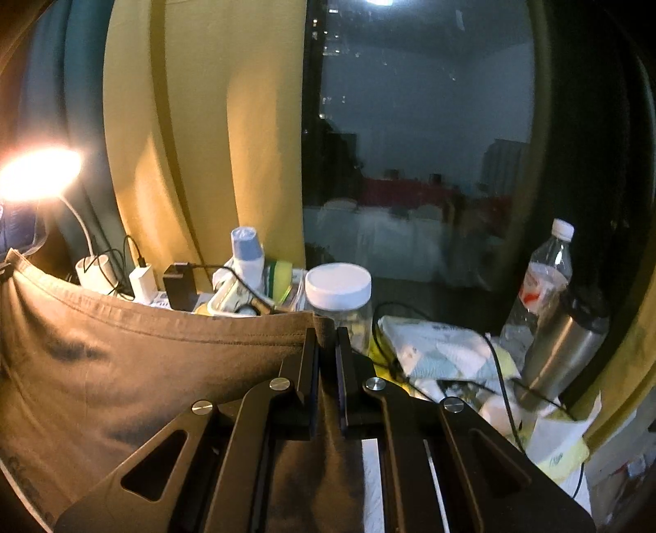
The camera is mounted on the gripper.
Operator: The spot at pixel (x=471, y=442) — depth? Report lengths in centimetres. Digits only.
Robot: 5.1
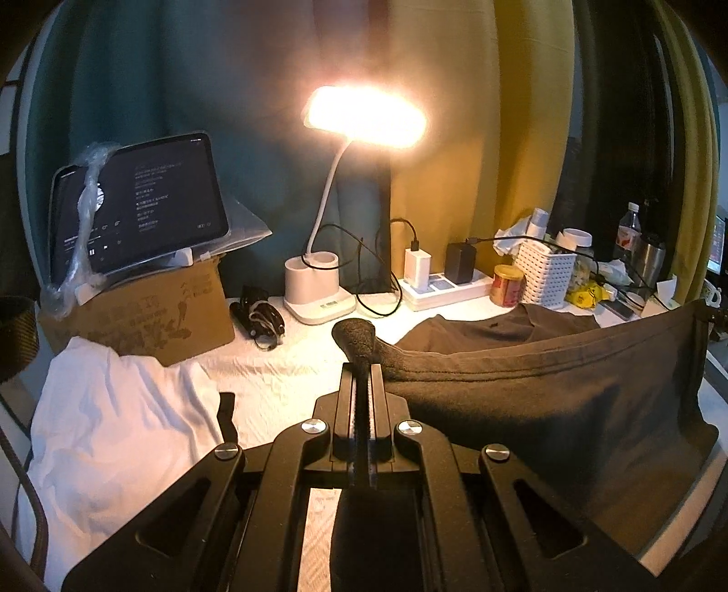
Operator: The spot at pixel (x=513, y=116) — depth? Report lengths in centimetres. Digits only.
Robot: 36.2
